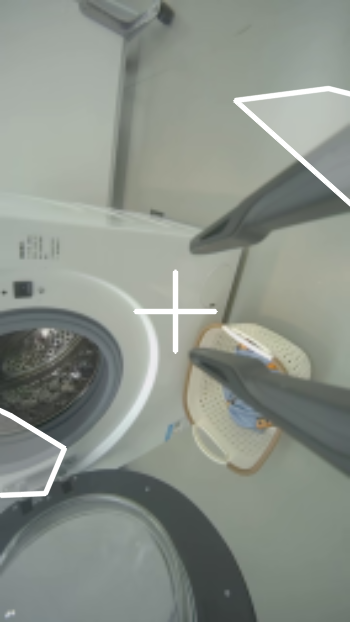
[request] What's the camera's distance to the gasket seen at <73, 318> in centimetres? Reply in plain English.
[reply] The estimated depth of the gasket seen at <73, 318> from the camera is 38.4cm.
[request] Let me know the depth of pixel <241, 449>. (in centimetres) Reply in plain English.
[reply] Pixel <241, 449> has a depth from the camera of 54.1cm.
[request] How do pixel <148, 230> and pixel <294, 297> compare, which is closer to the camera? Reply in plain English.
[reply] Between pixel <148, 230> and pixel <294, 297>, the one more in the foreground is pixel <148, 230>.
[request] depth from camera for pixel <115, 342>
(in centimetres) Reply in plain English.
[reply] Measured from the camera, pixel <115, 342> is 46.2cm away.
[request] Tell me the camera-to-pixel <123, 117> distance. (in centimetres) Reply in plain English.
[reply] From the viewpoint of this photo, pixel <123, 117> is 97.1cm away.
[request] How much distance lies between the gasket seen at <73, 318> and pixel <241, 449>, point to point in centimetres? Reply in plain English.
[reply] A string stretched from the gasket seen at <73, 318> to pixel <241, 449> would measure 45.7cm.
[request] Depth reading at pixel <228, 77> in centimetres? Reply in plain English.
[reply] Seen from the camera, pixel <228, 77> lies at a depth of 57.5cm.
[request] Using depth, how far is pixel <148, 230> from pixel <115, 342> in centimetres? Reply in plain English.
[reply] The actual distance between pixel <148, 230> and pixel <115, 342> is close to 21.8cm.
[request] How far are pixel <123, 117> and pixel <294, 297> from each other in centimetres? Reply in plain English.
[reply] Pixel <294, 297> lies at a distance from pixel <123, 117> of about 103.2cm.
